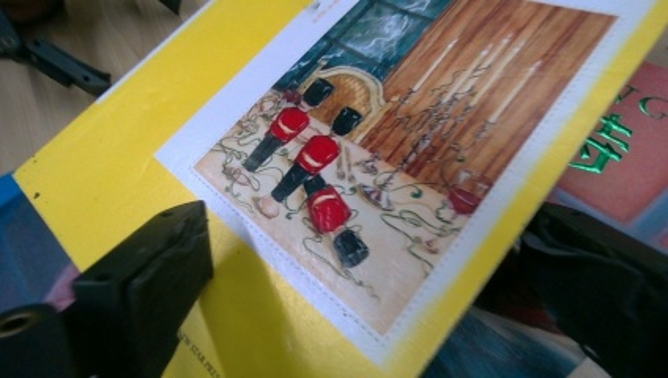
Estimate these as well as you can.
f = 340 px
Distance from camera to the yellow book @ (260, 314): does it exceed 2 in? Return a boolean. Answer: true
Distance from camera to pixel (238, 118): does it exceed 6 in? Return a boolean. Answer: false
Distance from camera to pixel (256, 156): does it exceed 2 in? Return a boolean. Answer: true
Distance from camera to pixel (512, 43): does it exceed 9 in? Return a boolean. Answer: false
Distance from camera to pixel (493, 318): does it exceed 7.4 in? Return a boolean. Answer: false
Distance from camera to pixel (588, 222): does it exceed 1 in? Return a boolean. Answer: true
